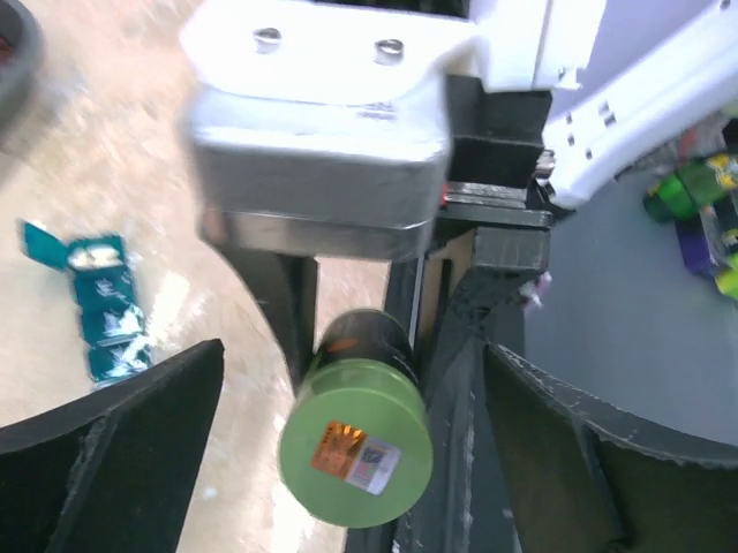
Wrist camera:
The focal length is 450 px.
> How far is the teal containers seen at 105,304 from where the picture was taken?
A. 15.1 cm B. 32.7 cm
B
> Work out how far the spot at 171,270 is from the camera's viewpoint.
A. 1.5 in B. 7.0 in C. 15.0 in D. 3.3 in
C
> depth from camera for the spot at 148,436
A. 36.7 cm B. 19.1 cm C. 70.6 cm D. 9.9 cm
D
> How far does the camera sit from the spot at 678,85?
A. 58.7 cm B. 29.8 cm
B
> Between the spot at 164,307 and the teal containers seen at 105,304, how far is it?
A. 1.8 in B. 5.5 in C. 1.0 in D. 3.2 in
A
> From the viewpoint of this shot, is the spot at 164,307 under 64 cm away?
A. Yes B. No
A
